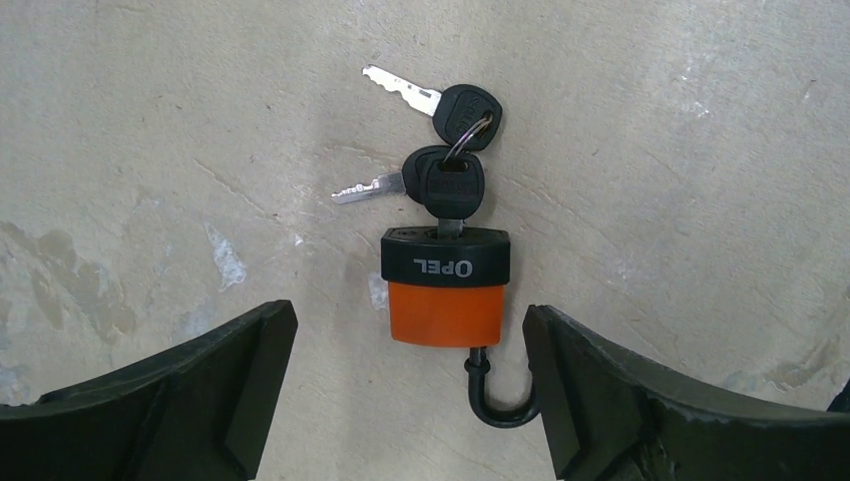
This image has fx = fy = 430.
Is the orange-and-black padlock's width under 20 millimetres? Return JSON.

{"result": false}

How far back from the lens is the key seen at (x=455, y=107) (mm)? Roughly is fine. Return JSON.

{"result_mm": 156}

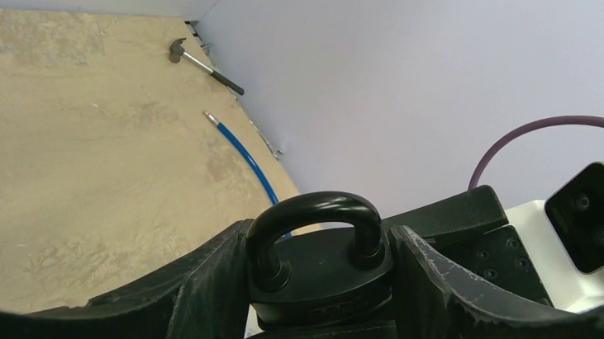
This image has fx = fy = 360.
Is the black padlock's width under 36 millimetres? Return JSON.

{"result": false}

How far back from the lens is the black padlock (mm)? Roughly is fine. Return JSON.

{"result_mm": 118}

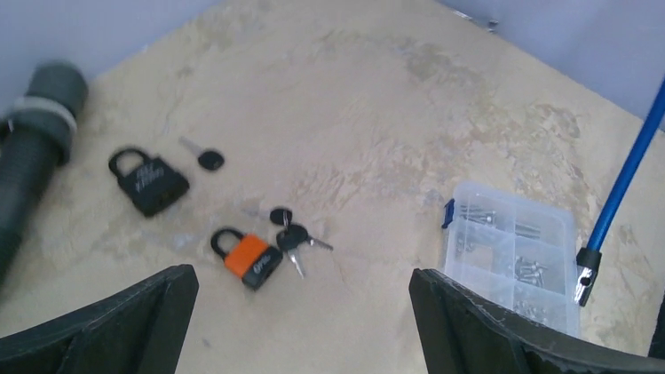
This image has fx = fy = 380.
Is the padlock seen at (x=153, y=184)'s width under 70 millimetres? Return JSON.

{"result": true}

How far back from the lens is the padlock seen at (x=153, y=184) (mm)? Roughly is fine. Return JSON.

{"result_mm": 389}

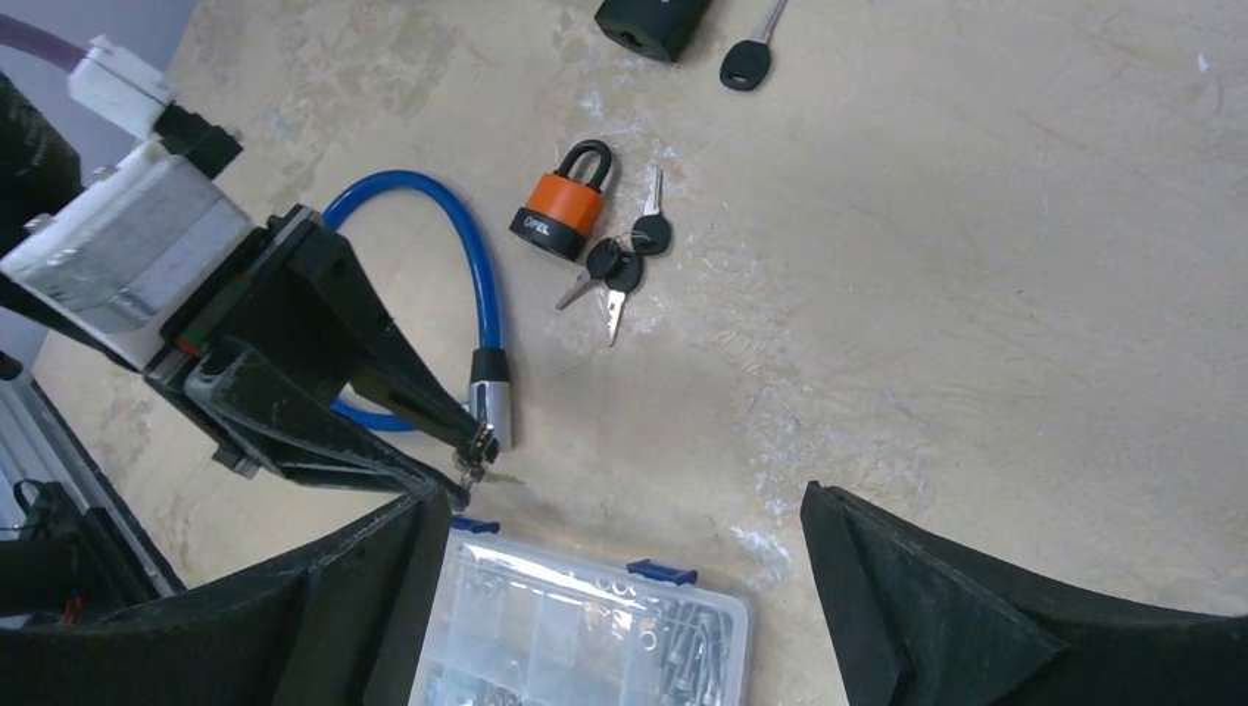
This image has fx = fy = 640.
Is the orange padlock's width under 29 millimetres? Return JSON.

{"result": false}

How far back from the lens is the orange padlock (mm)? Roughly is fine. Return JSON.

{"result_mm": 369}

